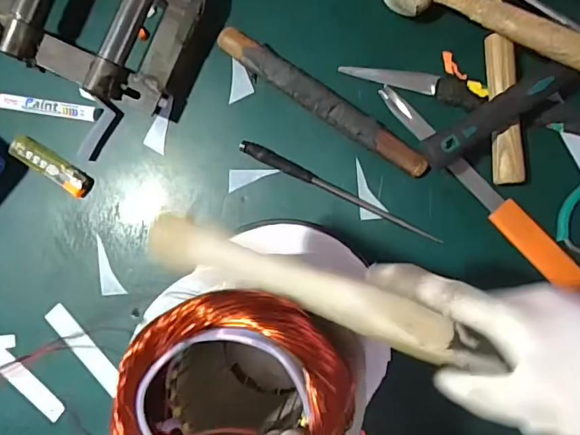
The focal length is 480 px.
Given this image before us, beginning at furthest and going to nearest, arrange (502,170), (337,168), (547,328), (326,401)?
(337,168) → (502,170) → (326,401) → (547,328)

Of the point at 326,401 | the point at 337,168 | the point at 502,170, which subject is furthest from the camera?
the point at 337,168

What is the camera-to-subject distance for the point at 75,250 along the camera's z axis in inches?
19.25

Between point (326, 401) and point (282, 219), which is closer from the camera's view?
point (326, 401)

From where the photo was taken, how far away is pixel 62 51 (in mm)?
460

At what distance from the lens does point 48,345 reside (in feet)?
1.63

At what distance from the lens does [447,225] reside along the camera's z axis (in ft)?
1.44

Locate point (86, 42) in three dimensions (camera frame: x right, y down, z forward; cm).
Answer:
(-20.7, -17.8, 49.1)

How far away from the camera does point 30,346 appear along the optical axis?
0.50 metres

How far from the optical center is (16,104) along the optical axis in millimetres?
483

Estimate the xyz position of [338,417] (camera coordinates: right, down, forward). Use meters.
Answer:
(0.027, 0.113, 0.267)

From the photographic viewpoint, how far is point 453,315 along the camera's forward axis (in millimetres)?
259

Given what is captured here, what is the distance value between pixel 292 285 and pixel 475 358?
111mm

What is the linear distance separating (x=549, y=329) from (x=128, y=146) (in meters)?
0.41

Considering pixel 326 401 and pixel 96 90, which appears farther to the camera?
pixel 96 90

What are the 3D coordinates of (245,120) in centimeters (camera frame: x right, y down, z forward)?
(-4.4, -9.6, 47.2)

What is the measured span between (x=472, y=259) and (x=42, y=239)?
1.396 feet

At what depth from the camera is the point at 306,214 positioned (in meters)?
0.46

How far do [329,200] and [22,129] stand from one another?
1.063ft

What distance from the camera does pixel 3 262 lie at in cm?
50.5

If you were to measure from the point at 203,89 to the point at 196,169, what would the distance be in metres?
0.08

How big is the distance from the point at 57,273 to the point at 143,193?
12.3 cm

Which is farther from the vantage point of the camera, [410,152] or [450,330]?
[410,152]
